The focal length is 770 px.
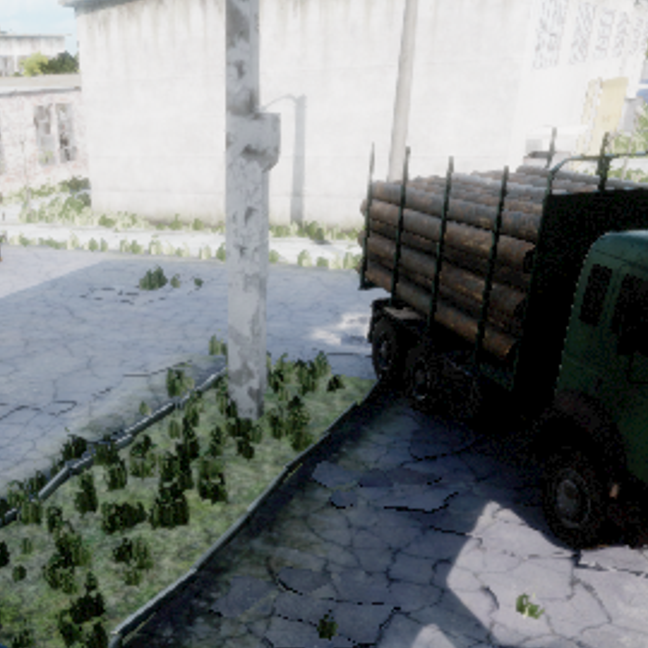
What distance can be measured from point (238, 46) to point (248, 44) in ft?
0.51

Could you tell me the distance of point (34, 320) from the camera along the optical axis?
63.9 ft

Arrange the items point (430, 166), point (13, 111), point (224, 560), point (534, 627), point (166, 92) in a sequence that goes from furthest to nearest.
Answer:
point (13, 111)
point (166, 92)
point (430, 166)
point (224, 560)
point (534, 627)

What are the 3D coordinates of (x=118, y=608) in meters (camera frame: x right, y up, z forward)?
(-2.32, -3.26, 8.22)

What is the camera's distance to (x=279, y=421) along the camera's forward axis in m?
13.2

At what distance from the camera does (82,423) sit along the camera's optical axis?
13.3 meters

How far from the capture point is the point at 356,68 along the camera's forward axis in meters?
28.7

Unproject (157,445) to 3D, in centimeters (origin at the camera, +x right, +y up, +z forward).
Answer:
(-254, -184, 1152)

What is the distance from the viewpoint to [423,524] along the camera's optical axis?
414 inches

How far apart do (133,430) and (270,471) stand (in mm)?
2645

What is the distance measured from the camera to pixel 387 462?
12.3 m

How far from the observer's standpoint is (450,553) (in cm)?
988

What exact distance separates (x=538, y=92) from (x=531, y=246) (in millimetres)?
21457

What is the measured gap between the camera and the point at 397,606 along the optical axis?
28.3 feet

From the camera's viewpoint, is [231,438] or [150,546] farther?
[231,438]

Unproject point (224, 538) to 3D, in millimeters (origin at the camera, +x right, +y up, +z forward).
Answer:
(-1249, -2754, 9596)

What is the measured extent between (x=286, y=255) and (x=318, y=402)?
12.8 m

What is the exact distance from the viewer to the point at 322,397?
1484 centimetres

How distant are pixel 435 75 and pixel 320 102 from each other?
12.6ft

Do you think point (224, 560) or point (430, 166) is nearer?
point (224, 560)

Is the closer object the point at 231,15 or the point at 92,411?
the point at 231,15

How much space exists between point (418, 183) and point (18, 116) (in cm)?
3391

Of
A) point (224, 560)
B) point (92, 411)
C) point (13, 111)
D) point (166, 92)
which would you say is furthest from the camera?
point (13, 111)
